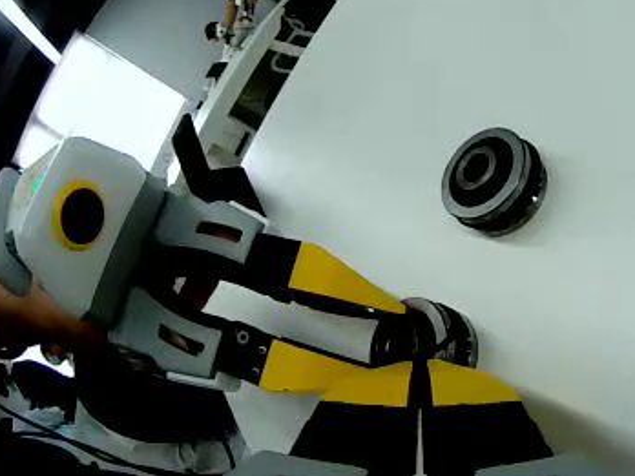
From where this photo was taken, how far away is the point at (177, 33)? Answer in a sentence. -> The scene depth at the point at (177, 33) is 353.1 centimeters.
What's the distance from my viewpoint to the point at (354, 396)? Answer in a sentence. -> In this image, the depth of the point at (354, 396) is roughly 8.9 centimeters.
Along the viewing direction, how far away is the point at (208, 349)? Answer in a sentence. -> From where the picture was taken, the point at (208, 349) is about 15.0 centimeters away.
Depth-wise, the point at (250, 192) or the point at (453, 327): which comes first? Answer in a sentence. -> Looking at the point at (250, 192) and the point at (453, 327), what sits nearer the lens is the point at (453, 327).
